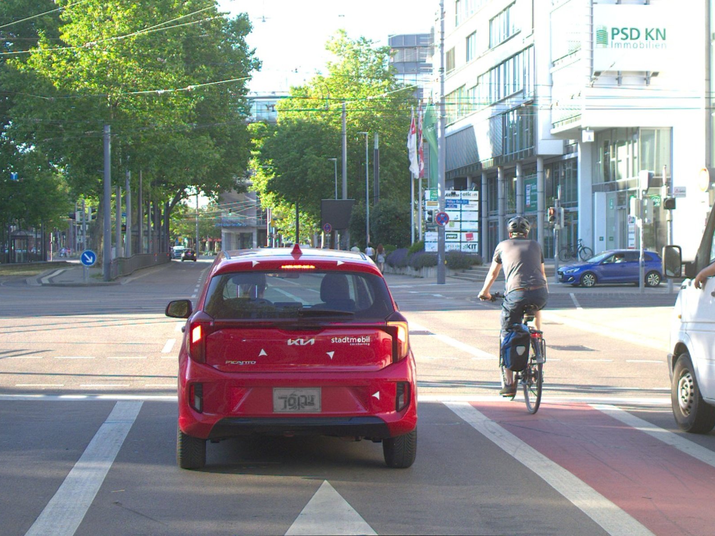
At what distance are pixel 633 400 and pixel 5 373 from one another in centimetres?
708

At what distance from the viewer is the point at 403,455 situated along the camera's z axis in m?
10.2

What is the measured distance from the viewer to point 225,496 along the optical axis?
363 inches

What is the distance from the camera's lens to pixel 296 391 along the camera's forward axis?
9.91 meters

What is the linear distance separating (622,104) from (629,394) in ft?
187

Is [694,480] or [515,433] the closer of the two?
[694,480]

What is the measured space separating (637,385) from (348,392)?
25.5 ft

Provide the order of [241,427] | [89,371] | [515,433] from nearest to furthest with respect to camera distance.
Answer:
[241,427], [515,433], [89,371]

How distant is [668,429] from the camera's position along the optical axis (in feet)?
42.6

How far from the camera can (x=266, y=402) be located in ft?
32.4

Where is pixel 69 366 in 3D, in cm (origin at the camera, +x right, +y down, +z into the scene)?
(-343, 117, 1829)

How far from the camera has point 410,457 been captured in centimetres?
1019

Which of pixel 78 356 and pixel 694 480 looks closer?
pixel 694 480

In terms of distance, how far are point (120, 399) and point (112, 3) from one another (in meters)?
55.6

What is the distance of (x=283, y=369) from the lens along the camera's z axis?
9.92 metres

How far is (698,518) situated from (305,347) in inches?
108

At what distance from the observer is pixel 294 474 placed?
33.2ft

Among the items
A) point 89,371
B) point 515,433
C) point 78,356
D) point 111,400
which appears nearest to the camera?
point 515,433

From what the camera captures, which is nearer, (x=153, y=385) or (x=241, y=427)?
(x=241, y=427)

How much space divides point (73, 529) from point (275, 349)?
7.10ft

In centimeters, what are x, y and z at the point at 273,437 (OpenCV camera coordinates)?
(-56, 112, 1020)

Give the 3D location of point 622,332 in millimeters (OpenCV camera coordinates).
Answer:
(4703, 1149, 27138)

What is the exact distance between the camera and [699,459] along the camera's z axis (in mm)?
11247
